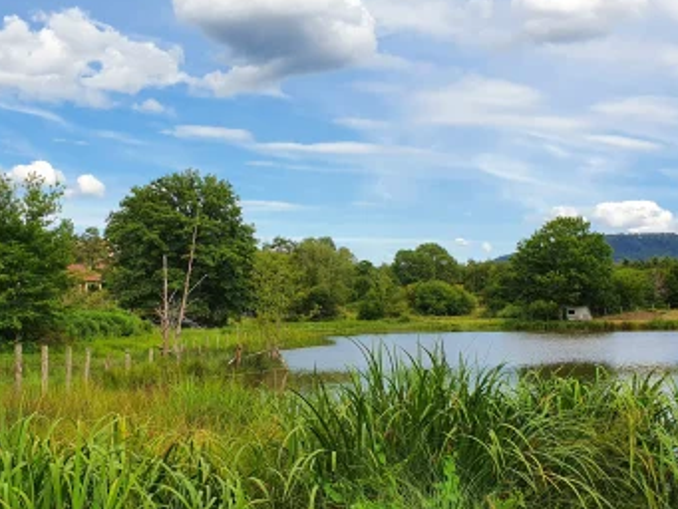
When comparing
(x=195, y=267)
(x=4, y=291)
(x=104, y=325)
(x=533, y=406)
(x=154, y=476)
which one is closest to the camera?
(x=154, y=476)

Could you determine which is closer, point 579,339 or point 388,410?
point 388,410

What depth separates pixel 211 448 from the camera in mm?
5648

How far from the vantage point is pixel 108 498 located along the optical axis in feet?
10.2

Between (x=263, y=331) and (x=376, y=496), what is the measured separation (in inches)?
965

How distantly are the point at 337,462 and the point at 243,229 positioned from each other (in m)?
48.1

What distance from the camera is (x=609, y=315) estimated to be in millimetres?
75564

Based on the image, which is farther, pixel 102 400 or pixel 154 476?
pixel 102 400

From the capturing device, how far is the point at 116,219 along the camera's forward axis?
53.7 m

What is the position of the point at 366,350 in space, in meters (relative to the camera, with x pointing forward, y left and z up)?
(6.44, -0.22, -0.79)

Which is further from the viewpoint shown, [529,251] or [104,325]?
[529,251]

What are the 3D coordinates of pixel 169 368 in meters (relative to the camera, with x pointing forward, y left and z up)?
(15.87, 3.46, -2.34)

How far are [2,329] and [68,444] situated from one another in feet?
103

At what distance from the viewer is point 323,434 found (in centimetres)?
562

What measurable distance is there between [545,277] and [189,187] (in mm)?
35905

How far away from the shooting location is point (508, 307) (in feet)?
253

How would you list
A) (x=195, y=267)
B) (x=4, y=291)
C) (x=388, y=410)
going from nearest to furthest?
(x=388, y=410), (x=4, y=291), (x=195, y=267)

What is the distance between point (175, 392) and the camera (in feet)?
27.1

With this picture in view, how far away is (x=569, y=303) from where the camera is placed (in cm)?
7439

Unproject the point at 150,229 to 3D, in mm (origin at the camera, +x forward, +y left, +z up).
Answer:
(50038, 12174, 1596)

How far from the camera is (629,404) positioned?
22.2ft

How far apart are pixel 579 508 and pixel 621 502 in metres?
0.37

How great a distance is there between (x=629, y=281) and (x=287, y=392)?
78584 millimetres
